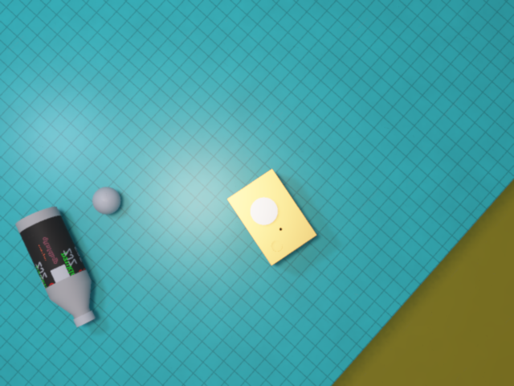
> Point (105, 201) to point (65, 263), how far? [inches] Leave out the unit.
4.3
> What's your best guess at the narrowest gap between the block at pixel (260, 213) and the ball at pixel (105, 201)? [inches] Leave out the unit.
6.6
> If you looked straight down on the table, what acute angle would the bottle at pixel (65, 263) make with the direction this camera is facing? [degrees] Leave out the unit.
26
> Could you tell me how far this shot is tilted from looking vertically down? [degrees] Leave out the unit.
3
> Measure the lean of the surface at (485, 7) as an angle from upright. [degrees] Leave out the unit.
90
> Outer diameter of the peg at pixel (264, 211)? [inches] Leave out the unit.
1.6
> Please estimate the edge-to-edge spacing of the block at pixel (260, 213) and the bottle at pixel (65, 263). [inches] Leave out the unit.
9.5
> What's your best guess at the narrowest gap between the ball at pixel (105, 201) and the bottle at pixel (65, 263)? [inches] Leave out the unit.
2.0
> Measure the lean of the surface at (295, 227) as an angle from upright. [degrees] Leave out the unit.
90
